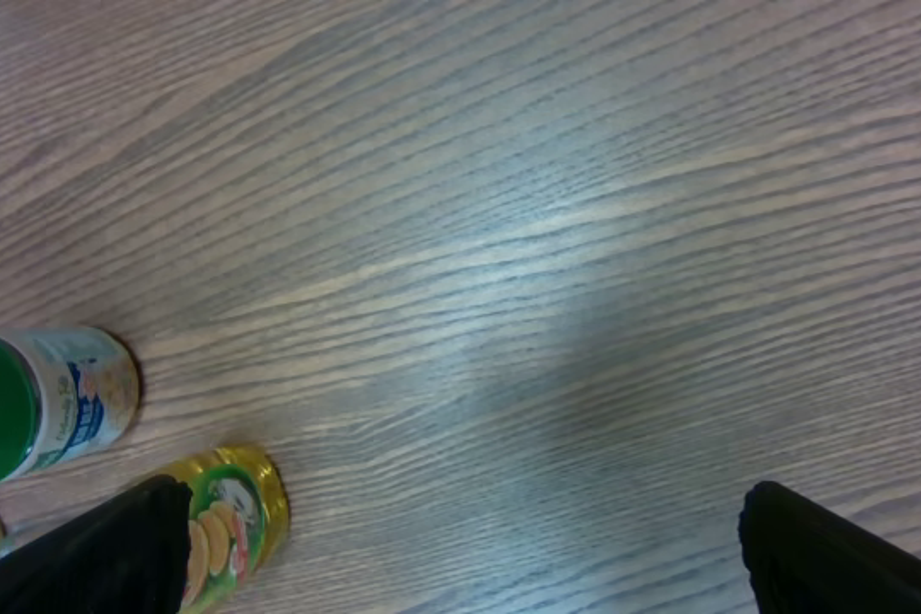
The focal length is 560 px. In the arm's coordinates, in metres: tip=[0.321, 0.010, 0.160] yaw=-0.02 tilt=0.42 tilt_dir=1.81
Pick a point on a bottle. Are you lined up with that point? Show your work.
Bottle: at (36, 386)
Spot straight below the gripper: (519, 371)
Gap right in the image: about -0.199 m
Gap up in the image: about -0.003 m
Image right, in the arm's axes = (cos(yaw), sin(yaw)) = (cos(-0.02), sin(-0.02)) = (1.000, -0.020)
Image up, in the arm's axes = (-sin(yaw), cos(yaw)) = (0.020, 1.000)
Move = gap right * image right + gap up * image up = -0.199 * (1.000, -0.020) + (-0.003) * (0.020, 1.000) = (-0.199, 0.001) m
Goal = tip + move = (0.321, 0.010) + (-0.199, 0.001) = (0.122, 0.011) m
Length of the move = sqrt((-0.199)^2 + 0.001^2) = 0.199 m
Lined up (within 0.02 m)? 0.199 >= 0.02, so no
